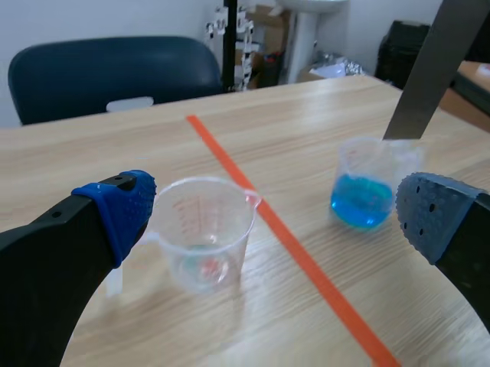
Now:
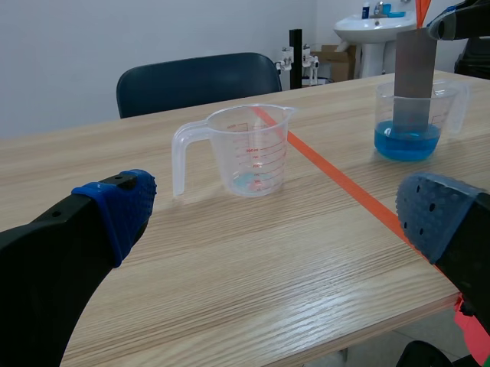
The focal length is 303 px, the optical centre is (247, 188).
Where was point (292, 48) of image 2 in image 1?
[226, 9]
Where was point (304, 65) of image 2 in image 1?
[238, 30]
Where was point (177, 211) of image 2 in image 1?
[114, 320]
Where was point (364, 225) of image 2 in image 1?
[331, 334]
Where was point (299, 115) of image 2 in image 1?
[247, 139]
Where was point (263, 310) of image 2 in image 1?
out of view
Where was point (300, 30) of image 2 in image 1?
out of view
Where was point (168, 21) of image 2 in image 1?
out of view
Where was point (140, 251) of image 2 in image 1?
out of view
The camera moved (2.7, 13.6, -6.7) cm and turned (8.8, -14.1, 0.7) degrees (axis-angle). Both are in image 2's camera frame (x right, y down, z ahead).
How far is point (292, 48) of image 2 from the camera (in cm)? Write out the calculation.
In image 1: (226, 9)
Lens distortion: small
Without the rotation = (226, 9) rotated by (-8.8, 14.1, -0.7) degrees = (298, 65)
Disparity in y = 65 - 48 = 17 px
Pixels from centre = 65 - 188 = -123 px
Depth = (focal length · move down - pixels from centre · move ahead) / disparity = (303 · 13.6 - (-123) · (-6.7)) / 17 = (4120.8 - 824.1) / 17 = 3296.7 / 17 = 193.9 cm
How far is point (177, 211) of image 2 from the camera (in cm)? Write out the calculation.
In image 1: (114, 320)
Lens distortion: small
Without the rotation = (114, 320) rotated by (-8.8, 14.1, -0.7) degrees = (191, 368)
Disparity in y = 368 - 211 = 157 px
Pixels from centre = 368 - 188 = 180 px
Depth = (focal length · move down - pixels from centre · move ahead) / disparity = (303 · 13.6 - 180 · (-6.7)) / 157 = (4120.8 - (-1206)) / 157 = 5326.8 / 157 = 33.9 cm
